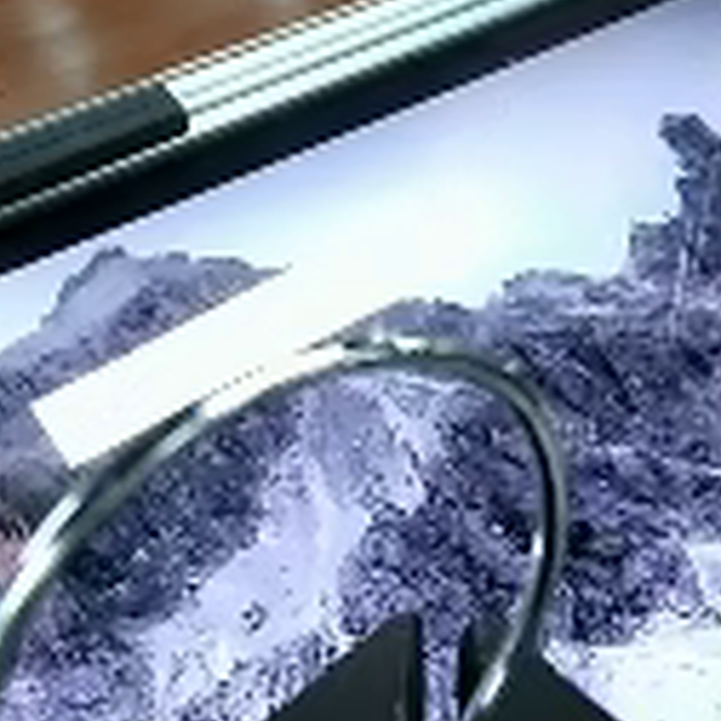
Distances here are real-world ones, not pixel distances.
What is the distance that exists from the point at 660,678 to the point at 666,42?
495 mm

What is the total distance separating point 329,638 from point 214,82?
1.447 ft

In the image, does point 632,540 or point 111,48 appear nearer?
point 632,540

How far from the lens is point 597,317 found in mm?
743

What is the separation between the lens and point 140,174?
2.799 feet

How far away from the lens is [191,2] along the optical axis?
2.20m

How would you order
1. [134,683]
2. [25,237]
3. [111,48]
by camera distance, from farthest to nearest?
[111,48] → [25,237] → [134,683]

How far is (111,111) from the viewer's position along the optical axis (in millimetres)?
879

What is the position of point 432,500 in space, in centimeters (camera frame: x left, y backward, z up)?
(-3.5, -65.9, -6.8)

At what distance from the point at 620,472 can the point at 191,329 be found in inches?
9.67

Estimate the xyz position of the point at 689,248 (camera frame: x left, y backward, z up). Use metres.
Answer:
(-0.187, -0.781, 0.063)

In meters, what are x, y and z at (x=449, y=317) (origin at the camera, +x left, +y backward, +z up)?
(-0.048, -0.748, 0.023)

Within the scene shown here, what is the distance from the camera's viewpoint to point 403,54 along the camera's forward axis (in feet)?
3.05

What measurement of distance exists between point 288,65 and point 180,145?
0.340 ft

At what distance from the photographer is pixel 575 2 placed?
971mm

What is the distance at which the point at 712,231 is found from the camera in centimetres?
79.0

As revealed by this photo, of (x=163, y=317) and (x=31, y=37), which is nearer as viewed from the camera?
(x=163, y=317)

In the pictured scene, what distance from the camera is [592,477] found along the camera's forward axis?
66.5cm

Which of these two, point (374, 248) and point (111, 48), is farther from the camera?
point (111, 48)

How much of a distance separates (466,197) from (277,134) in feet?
0.45

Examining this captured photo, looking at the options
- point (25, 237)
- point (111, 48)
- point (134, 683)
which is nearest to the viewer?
point (134, 683)

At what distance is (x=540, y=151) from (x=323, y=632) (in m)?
0.37

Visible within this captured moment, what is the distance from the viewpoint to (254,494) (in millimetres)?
666
